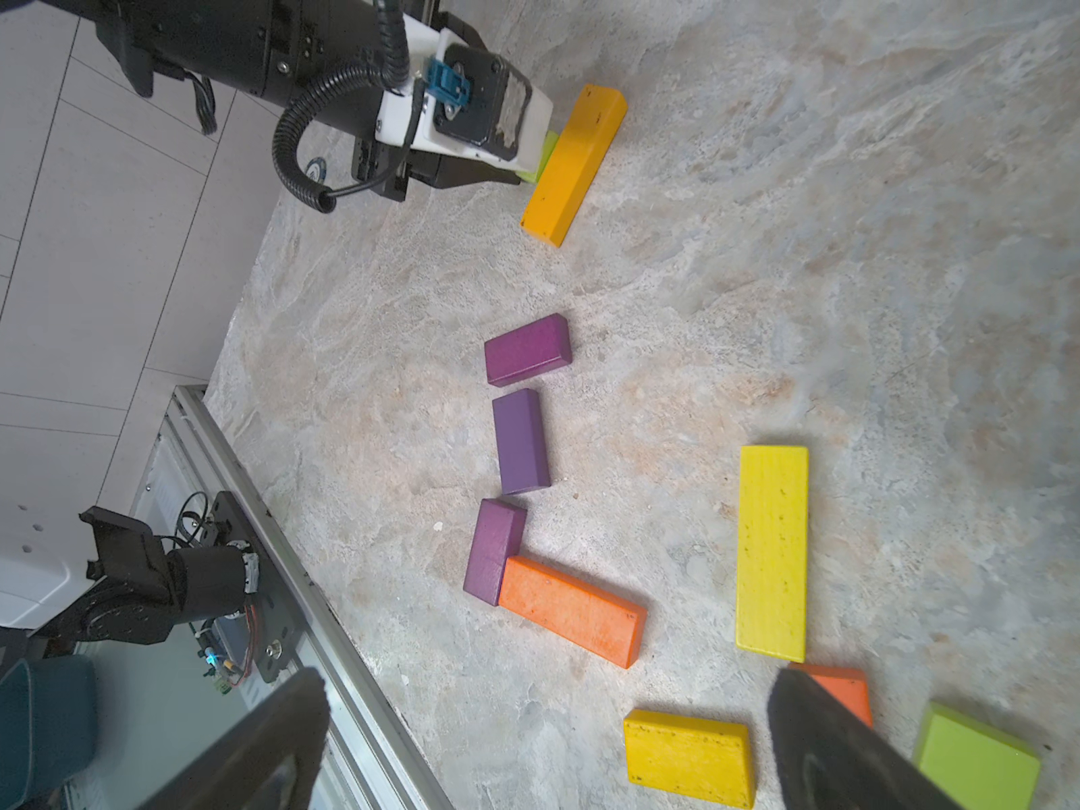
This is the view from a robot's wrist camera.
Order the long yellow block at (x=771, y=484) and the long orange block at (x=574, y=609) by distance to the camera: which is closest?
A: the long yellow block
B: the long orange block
A
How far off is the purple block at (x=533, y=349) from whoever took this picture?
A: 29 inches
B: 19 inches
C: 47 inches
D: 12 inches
D
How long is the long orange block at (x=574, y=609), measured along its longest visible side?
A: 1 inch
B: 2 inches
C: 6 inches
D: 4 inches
D
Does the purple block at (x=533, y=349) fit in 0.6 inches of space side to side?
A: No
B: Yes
A
